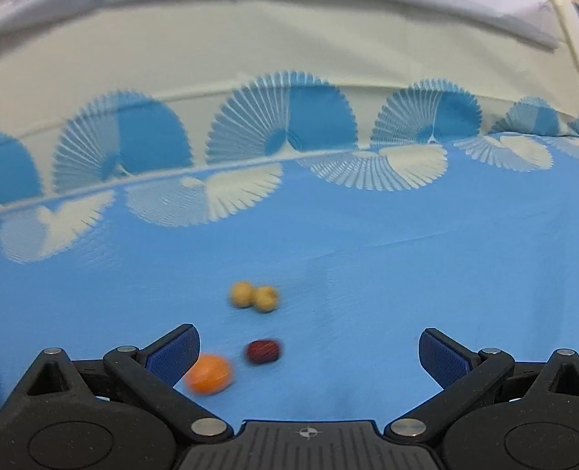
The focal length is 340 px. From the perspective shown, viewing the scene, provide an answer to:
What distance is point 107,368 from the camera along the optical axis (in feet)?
0.26

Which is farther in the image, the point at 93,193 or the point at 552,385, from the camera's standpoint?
the point at 93,193

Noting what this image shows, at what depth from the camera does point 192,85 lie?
517 mm

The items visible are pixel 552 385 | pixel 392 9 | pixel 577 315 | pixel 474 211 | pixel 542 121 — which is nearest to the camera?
pixel 552 385

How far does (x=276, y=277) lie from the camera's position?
36.3cm

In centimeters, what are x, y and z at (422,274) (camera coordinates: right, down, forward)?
(14.2, 4.2, 34.2)

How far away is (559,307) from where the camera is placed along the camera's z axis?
270 mm

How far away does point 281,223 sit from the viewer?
44.4 centimetres

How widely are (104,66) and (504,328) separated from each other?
0.68 metres

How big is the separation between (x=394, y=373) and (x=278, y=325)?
0.12m

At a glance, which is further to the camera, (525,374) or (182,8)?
(182,8)

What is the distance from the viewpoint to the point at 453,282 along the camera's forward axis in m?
0.33

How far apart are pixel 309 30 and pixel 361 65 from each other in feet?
0.38

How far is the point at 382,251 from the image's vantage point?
380 millimetres

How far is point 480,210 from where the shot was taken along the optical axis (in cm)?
42.7

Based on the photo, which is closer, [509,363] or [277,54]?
[509,363]

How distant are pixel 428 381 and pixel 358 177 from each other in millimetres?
355

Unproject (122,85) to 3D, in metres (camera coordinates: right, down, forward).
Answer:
(-0.288, -0.257, 0.488)

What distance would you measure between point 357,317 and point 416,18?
1.877ft

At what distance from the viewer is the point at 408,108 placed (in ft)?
1.96

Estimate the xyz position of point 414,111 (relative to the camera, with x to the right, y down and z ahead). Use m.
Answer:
(0.241, -0.244, 0.601)

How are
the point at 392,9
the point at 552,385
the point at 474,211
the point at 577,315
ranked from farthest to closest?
1. the point at 392,9
2. the point at 474,211
3. the point at 577,315
4. the point at 552,385

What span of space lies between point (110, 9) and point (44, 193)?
1.169 ft
